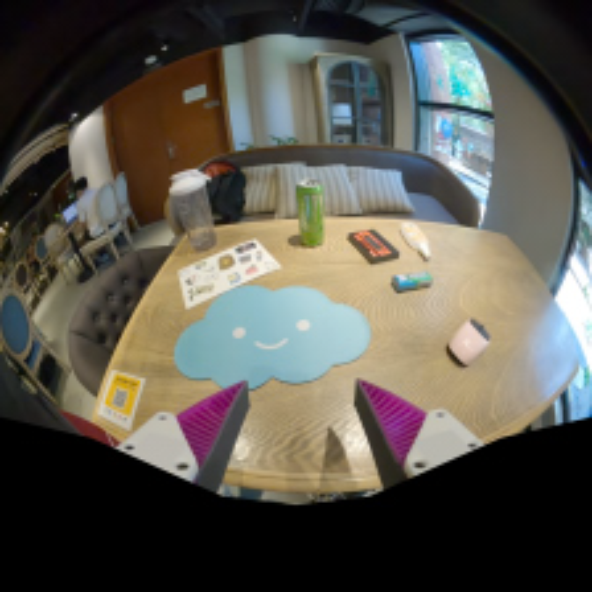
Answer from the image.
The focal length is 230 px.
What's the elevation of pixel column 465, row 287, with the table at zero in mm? 0
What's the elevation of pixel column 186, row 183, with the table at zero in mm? 193
